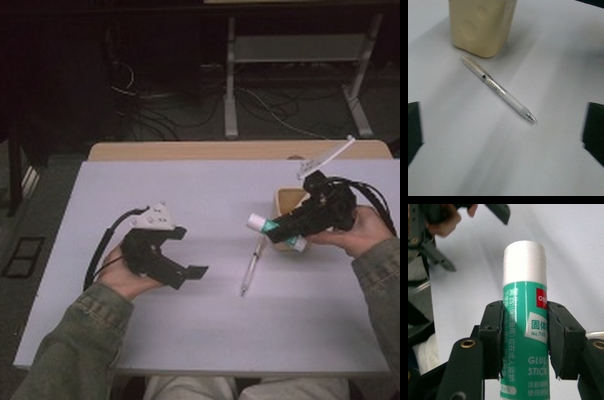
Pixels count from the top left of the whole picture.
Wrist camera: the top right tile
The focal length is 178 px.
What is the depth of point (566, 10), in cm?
41.7
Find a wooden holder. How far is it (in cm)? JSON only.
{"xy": [483, 24], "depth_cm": 23.7}
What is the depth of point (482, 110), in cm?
23.1
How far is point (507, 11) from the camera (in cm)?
24.1
